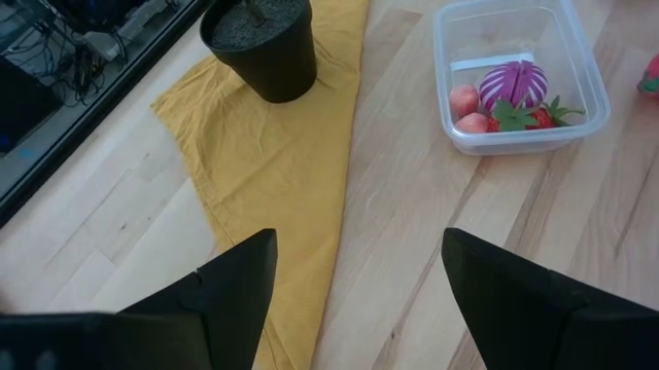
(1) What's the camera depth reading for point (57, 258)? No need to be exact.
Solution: 38 centimeters
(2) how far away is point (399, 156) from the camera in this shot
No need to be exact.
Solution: 33 centimeters
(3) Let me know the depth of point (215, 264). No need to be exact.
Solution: 8 centimeters
